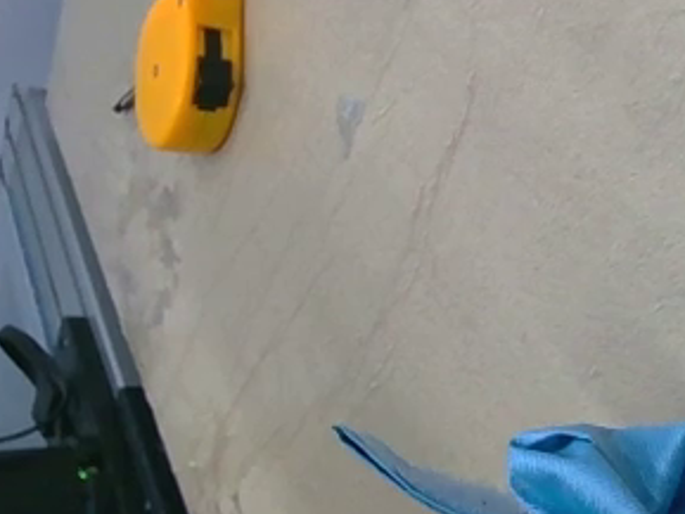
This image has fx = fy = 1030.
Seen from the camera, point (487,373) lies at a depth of 9 in.
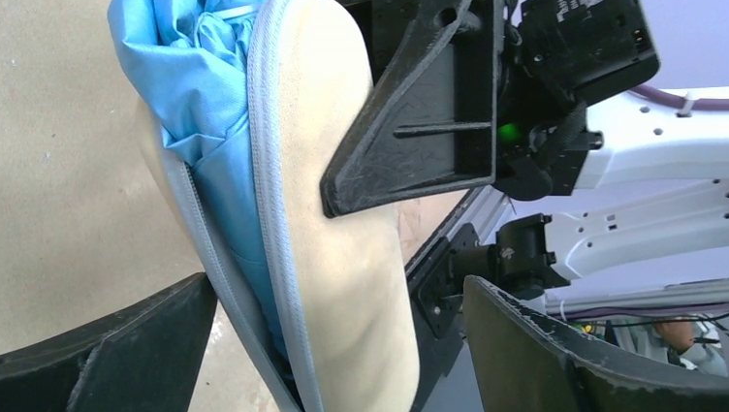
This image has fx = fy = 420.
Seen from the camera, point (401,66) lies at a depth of 6 in.
